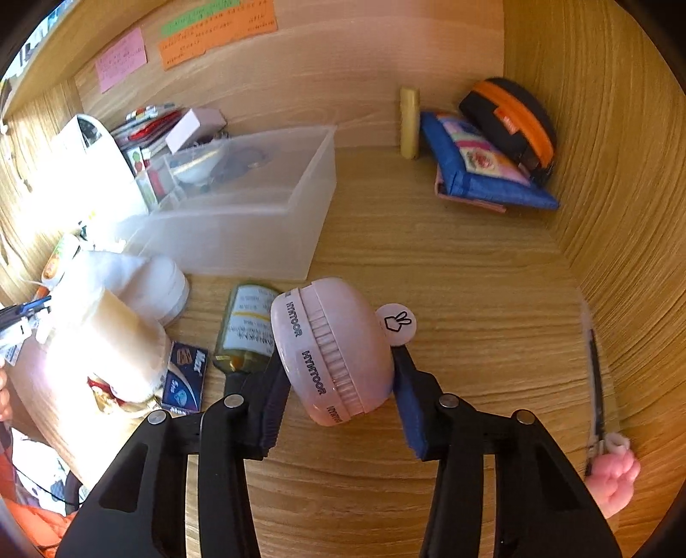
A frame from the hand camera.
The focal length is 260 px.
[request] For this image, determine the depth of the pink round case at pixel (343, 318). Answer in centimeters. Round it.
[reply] Around 9 centimeters.
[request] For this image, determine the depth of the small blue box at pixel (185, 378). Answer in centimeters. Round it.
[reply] Around 14 centimeters.
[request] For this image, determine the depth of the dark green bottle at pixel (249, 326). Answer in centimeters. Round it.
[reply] Around 14 centimeters.
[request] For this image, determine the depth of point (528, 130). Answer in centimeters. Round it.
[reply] Around 17 centimeters.
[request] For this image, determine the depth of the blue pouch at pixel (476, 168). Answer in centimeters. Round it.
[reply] Around 20 centimeters.
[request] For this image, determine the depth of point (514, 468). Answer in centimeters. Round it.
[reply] Around 5 centimeters.
